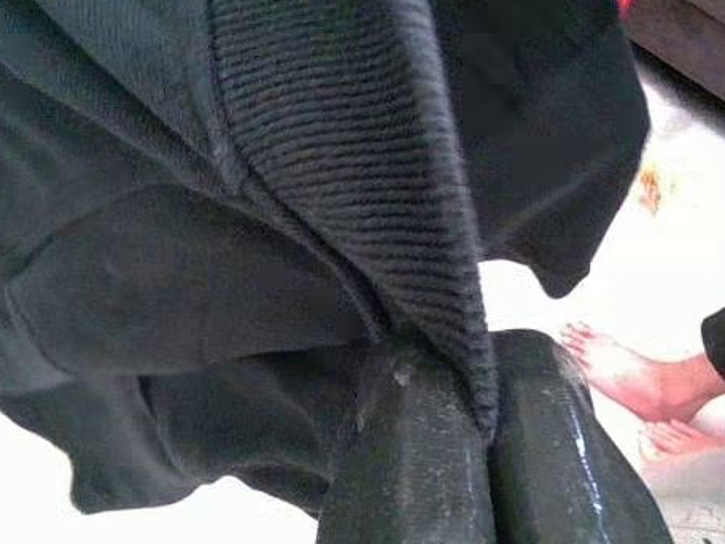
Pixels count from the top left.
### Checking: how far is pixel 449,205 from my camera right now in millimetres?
The camera sees pixel 449,205 at a depth of 67 mm.

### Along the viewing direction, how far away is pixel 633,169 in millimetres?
Measured from the camera, pixel 633,169 is 158 mm away.

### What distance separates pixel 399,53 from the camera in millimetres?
Along the camera's viewing axis, pixel 399,53 is 68 mm out.

